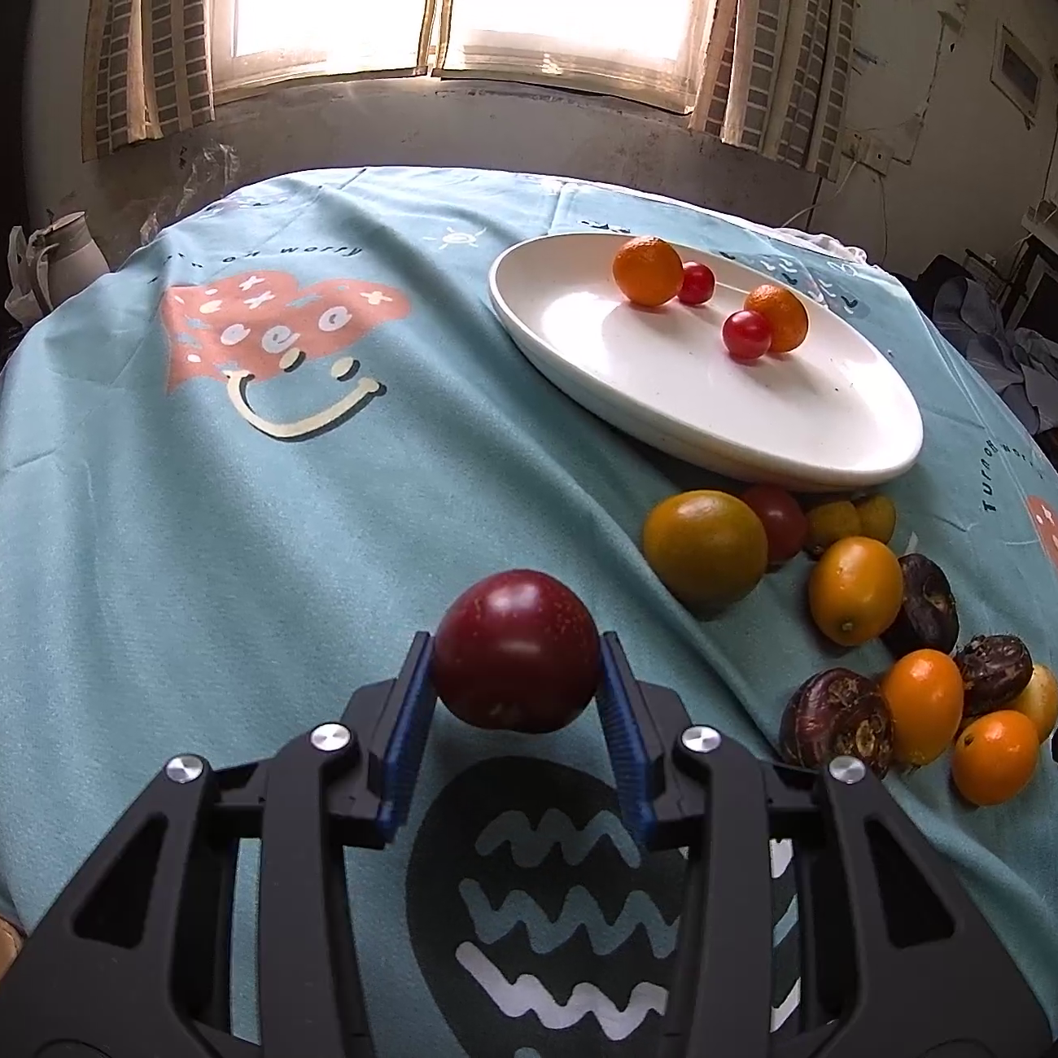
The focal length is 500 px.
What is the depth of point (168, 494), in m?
0.154
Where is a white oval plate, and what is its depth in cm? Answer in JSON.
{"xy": [824, 421], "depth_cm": 23.5}
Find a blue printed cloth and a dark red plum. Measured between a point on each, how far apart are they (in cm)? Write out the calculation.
Blue printed cloth: pixel (187, 530), depth ≈ 14.7 cm
Dark red plum: pixel (516, 649), depth ≈ 9.8 cm
Difference across the image ≈ 11.6 cm
Depth difference = 14.7 - 9.8 = 4.9 cm
Straight-line distance = sqrt(difference across the image^2 + depth difference^2) = sqrt(11.6^2 + 4.9^2) = 12.6 cm
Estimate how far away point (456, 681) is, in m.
0.100
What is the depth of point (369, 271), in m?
0.274
